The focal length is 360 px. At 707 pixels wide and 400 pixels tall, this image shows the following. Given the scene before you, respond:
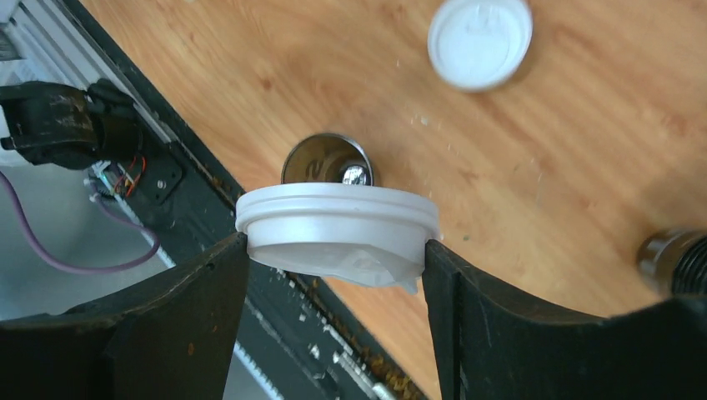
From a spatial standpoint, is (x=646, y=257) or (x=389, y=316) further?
(x=389, y=316)

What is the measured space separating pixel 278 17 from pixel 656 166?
1.405 feet

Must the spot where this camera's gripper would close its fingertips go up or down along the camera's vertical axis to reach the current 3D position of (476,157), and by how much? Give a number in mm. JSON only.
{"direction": "up", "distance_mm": 61}

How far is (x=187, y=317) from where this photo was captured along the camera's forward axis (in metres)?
0.091

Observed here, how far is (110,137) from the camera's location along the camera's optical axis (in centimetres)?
43.8

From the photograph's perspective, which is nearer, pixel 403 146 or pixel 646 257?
pixel 646 257

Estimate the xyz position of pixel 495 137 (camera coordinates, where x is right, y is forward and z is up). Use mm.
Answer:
(150, 366, 62)

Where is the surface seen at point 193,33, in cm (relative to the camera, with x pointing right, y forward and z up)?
(-20.5, 46.7, 21.6)

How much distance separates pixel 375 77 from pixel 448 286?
334mm

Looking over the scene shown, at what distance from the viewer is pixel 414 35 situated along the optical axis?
0.385 m

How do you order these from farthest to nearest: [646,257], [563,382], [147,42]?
[147,42] → [646,257] → [563,382]

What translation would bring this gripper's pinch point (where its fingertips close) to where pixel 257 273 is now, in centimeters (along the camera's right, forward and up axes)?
(-11.2, 30.7, -7.9)

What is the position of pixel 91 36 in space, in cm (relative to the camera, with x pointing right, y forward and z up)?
(-38.5, 52.6, 24.1)

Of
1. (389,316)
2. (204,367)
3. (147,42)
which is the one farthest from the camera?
(147,42)

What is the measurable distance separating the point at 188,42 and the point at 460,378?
1.687 ft

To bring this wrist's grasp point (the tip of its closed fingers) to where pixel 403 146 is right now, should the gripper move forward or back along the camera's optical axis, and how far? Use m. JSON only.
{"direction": "forward", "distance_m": 0.245}

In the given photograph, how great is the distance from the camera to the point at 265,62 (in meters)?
0.438

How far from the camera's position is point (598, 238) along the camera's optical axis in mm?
343

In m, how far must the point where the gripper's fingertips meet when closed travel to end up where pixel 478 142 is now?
0.273

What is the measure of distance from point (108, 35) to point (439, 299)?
0.612 meters

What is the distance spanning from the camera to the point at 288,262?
0.453ft

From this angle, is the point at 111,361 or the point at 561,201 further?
the point at 561,201

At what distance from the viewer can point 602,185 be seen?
34.0 cm

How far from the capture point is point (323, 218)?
11.4 centimetres

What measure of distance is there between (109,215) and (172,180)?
0.120 metres

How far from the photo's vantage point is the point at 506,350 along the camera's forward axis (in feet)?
0.220

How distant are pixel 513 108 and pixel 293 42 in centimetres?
26.0
